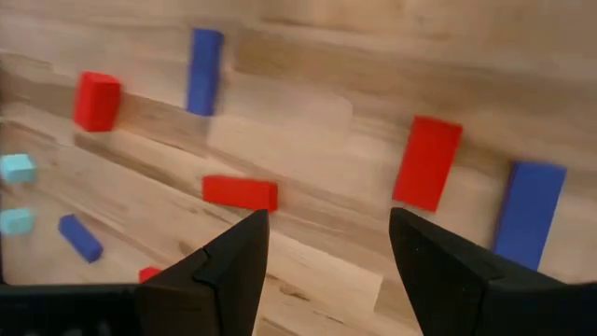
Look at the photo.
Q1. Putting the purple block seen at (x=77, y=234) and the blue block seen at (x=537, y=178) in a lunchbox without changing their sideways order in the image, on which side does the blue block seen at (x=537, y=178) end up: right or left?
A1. right

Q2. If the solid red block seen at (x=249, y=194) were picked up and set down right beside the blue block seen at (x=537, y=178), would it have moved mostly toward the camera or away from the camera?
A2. toward the camera

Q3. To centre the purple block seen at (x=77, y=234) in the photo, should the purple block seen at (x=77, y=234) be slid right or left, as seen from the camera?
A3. right

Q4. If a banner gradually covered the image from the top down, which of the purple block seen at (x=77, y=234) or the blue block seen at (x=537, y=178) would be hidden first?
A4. the blue block

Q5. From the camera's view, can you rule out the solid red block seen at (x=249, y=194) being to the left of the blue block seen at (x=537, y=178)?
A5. no

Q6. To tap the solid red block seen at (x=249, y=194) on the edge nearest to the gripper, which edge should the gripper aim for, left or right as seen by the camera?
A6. right

